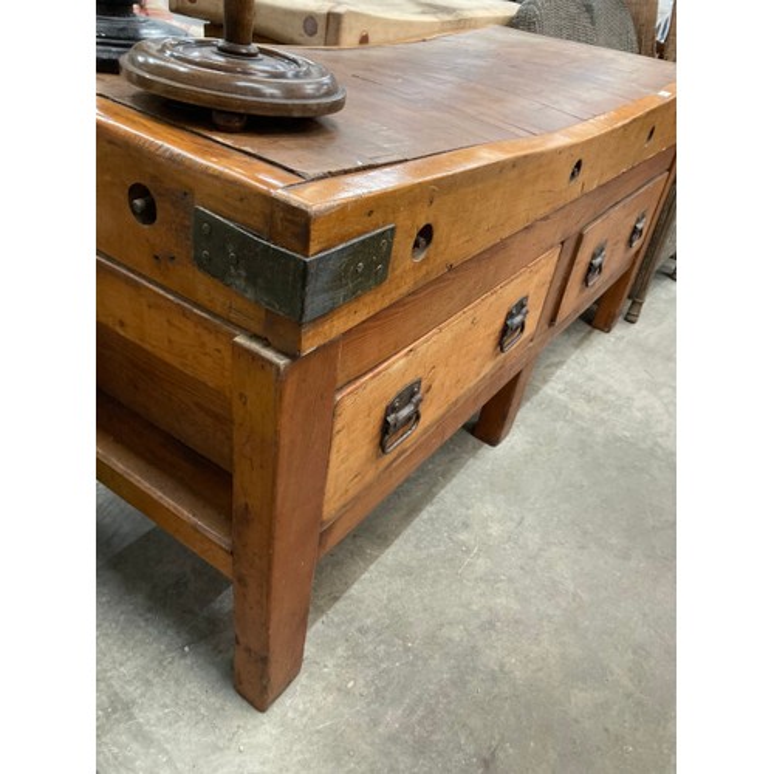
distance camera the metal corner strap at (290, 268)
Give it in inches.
51.3
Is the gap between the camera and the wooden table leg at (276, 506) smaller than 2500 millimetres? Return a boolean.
true
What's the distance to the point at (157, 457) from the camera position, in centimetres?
178.8
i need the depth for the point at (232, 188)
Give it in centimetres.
131.5
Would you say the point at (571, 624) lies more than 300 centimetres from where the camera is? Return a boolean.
false
